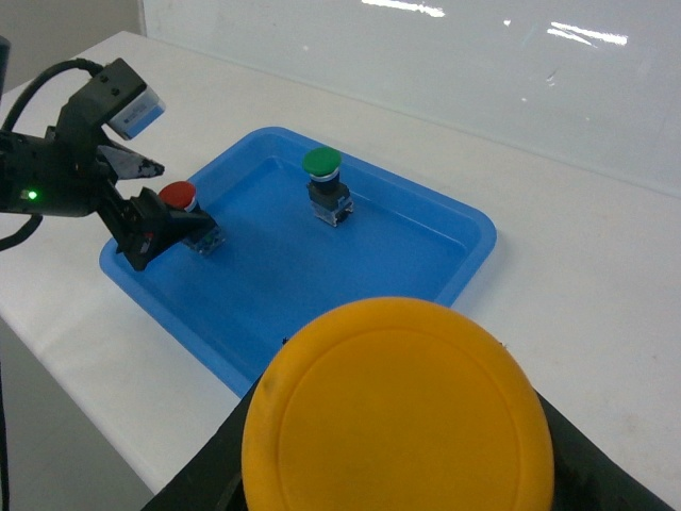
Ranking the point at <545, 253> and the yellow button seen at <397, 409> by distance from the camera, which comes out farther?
The point at <545, 253>.
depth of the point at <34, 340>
Approx. 41.5 cm.
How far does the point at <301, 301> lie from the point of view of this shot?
Approx. 39.1 cm.
